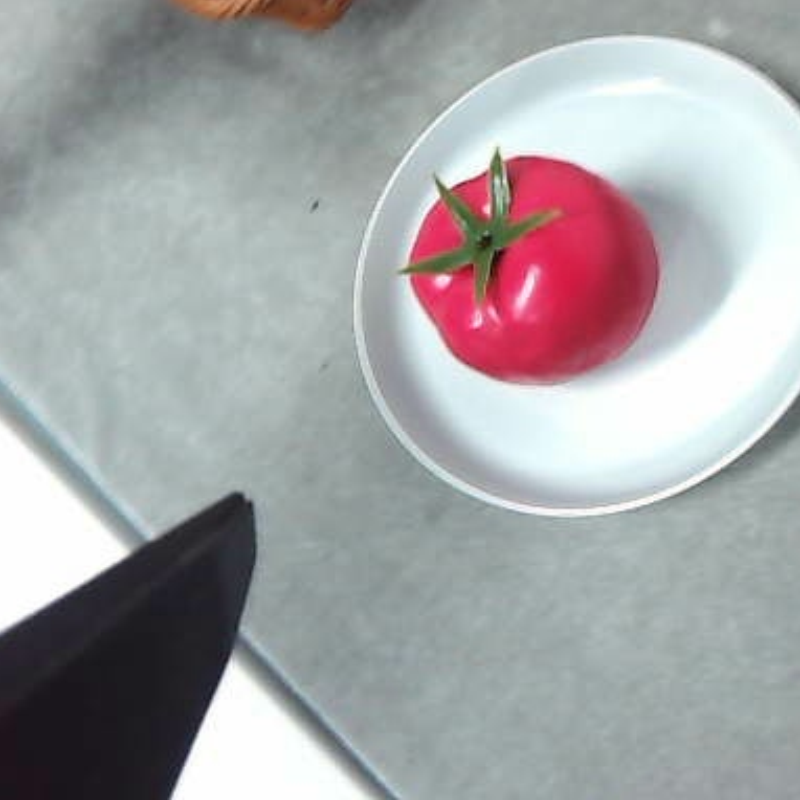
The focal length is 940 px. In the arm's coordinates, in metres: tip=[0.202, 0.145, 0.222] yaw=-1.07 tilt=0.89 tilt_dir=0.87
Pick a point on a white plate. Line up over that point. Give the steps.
White plate: at (725, 166)
Going straight down, the gripper lands at: (794, 651)
Error right in the picture ≈ -0.005 m
Error up in the picture ≈ 0.168 m
Picture right, in the arm's axes = (cos(yaw), sin(yaw)) = (cos(-1.07), sin(-1.07)) = (0.480, -0.877)
Picture up, in the arm's axes = (-sin(yaw), cos(yaw)) = (0.877, 0.480)
Move = error right * picture right + error up * picture up = -0.005 * (0.480, -0.877) + 0.168 * (0.877, 0.480) = (0.145, 0.085) m
Goal = tip + move = (0.202, 0.145) + (0.145, 0.085) = (0.347, 0.230) m
Distance to move = sqrt(0.145^2 + 0.085^2) = 0.168 m
Lined up already (within 0.02 m)? 0.168 >= 0.02, so no
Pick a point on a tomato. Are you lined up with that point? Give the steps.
Tomato: at (535, 260)
Going straight down, the gripper lands at: (794, 651)
Error right in the picture ≈ -0.055 m
Error up in the picture ≈ 0.108 m
Picture right, in the arm's axes = (cos(yaw), sin(yaw)) = (cos(-1.07), sin(-1.07)) = (0.480, -0.877)
Picture up, in the arm's axes = (-sin(yaw), cos(yaw)) = (0.877, 0.480)
Move = error right * picture right + error up * picture up = -0.055 * (0.480, -0.877) + 0.108 * (0.877, 0.480) = (0.068, 0.100) m
Goal = tip + move = (0.202, 0.145) + (0.068, 0.100) = (0.270, 0.245) m
Distance to move = sqrt(0.068^2 + 0.100^2) = 0.121 m
Lined up (within 0.02 m)? 0.121 >= 0.02, so no
